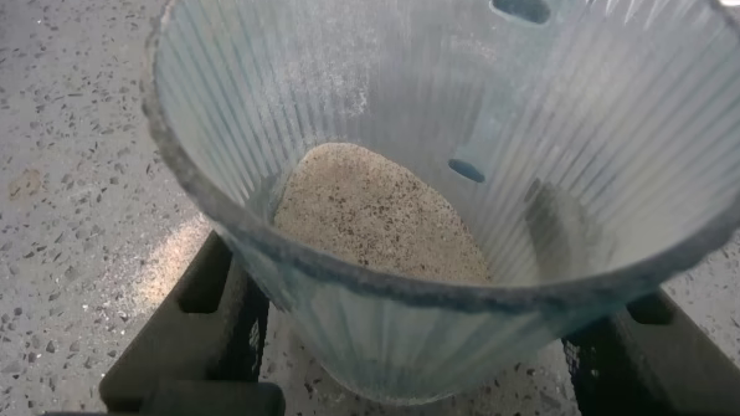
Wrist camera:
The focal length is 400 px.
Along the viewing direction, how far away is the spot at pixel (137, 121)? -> 180 mm
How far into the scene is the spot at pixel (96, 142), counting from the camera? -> 173 mm
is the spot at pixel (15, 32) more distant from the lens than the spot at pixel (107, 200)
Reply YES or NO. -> YES
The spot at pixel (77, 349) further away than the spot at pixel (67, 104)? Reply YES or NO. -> NO
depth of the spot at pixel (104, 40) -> 202 mm
